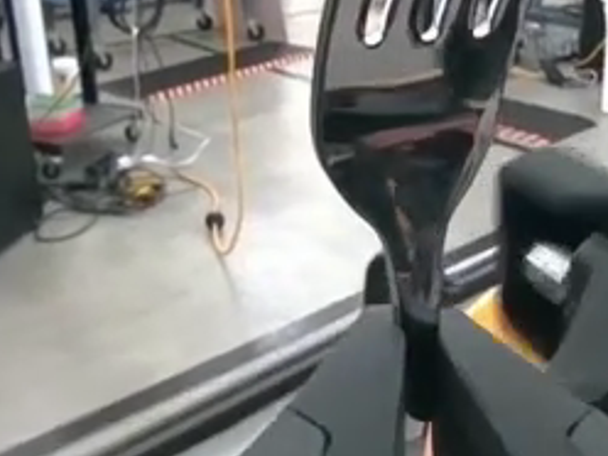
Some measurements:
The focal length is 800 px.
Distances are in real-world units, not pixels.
- Straight-line distance, point 87,275 to point 185,155? Tell me briefly.
- roughly 3.2 feet
- Straight-line distance, point 50,69 to point 601,47? Tell me briefly.
- roughly 9.2 feet
- Straight-line distance, point 535,172 to point 557,138? Tell me briefly.
- roughly 11.0 feet
- What is the distance between the camera and point 339,356? Tell me briefly.
- Looks like 0.3 feet.
- I'd like the distance from the camera to point 601,47. Tell me briefly.
- I'd say 13.6 feet.
- From this vantage point, how far off is point 535,172? Tell me briefly.
- It's 0.7 feet away.
- What distance is point 87,275 from the camera at? Tell me briefly.
- About 8.0 feet.
